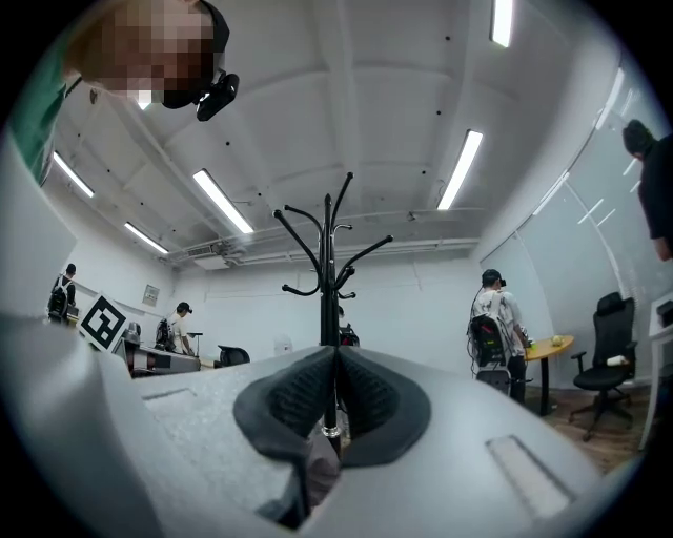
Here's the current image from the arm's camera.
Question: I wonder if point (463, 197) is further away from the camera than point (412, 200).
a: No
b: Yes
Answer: a: No

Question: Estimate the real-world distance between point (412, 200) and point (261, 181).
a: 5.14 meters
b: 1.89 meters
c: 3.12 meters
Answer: c: 3.12 meters

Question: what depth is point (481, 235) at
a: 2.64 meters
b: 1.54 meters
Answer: a: 2.64 meters

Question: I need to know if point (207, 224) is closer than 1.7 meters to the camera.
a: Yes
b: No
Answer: b: No

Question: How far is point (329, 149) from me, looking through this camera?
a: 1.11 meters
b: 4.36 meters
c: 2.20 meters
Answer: c: 2.20 meters

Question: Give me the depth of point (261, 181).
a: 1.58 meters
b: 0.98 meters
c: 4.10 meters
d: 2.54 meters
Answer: d: 2.54 meters

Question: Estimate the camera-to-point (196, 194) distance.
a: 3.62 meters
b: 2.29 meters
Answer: b: 2.29 meters

